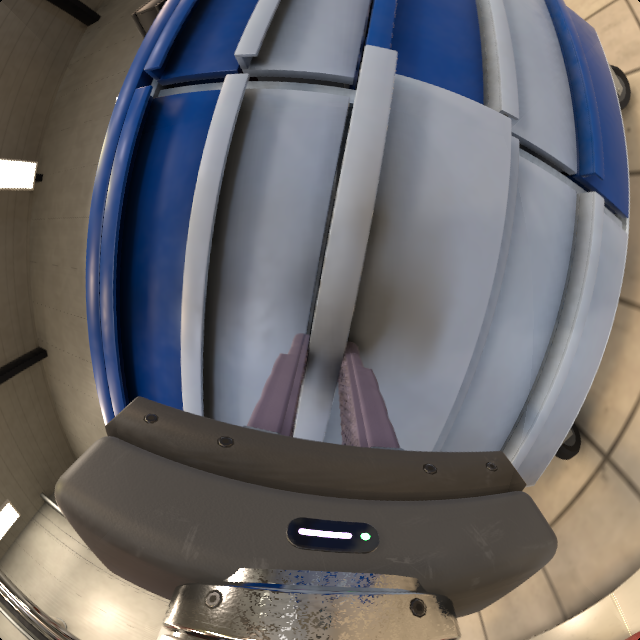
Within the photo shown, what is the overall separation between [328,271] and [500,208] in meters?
0.15

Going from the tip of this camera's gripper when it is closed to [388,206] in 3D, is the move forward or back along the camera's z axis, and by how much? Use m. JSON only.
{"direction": "back", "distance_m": 0.027}

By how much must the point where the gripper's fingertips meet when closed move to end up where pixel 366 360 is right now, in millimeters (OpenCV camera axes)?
(34, 7, 4)

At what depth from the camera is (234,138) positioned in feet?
0.71

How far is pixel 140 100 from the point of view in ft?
0.57

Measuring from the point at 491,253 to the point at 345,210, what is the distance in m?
0.13

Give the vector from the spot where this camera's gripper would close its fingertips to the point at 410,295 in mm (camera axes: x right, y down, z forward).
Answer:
(65, -43, -10)

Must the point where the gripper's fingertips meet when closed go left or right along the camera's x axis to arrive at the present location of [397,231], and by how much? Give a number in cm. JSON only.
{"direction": "right", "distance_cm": 5.3}

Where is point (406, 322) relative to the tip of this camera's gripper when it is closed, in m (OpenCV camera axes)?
(0.063, -0.023, -0.005)

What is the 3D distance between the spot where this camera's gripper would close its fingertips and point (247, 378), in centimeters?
11.6

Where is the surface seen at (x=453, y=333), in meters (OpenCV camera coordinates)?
(0.109, 0.011, 0.203)

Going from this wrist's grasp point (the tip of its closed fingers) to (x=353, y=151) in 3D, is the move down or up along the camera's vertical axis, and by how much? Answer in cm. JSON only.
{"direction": "up", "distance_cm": 12.8}

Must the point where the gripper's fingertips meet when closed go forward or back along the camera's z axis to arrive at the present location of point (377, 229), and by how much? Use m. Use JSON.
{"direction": "back", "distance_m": 0.022}

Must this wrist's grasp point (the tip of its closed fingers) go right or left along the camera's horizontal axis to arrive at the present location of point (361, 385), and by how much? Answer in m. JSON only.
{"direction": "right", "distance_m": 0.018}

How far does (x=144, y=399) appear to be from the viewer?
72 mm

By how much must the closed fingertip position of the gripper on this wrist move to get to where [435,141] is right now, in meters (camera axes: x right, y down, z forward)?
(0.086, -0.162, -0.042)

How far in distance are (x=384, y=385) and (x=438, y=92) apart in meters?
0.25

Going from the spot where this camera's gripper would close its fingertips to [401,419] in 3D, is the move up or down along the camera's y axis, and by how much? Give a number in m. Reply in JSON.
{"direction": "down", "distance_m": 0.064}

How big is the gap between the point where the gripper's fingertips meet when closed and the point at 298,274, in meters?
0.08

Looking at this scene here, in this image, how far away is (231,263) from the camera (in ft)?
0.82
